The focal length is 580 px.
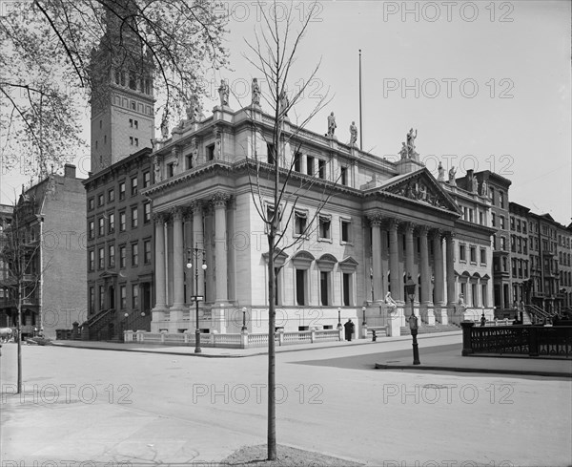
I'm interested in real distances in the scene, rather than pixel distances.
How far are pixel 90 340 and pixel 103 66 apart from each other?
4697cm

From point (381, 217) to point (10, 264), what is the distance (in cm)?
3460

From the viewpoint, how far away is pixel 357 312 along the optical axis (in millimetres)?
48250

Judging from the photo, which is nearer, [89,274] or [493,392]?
[493,392]

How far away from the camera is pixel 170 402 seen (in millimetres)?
13148

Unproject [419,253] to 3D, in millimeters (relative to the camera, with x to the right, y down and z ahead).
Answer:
(13138, 1964, 56438)

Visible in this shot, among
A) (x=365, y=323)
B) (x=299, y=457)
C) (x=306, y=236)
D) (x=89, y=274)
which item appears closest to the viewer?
(x=299, y=457)

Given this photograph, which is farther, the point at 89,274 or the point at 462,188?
the point at 462,188

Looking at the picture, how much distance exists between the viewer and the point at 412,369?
19.5 meters

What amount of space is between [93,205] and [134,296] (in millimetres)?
12809

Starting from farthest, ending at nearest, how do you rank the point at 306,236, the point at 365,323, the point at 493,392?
the point at 365,323 → the point at 493,392 → the point at 306,236

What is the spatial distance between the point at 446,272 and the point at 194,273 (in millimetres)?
29781

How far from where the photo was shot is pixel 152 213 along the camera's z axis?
48.2 m

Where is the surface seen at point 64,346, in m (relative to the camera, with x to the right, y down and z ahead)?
(-17.35, 8.80, 45.03)

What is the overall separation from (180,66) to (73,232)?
5908 centimetres

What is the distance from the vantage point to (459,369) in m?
18.4

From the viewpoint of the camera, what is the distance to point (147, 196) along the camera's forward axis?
4800cm

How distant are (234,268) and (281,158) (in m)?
9.23

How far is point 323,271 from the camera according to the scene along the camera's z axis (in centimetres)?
4622

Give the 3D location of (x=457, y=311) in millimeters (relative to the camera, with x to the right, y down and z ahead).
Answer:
(17594, 8037, 59156)

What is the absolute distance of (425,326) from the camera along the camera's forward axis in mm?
52219

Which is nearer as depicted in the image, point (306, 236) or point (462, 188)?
point (306, 236)

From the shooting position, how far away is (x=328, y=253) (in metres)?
46.0
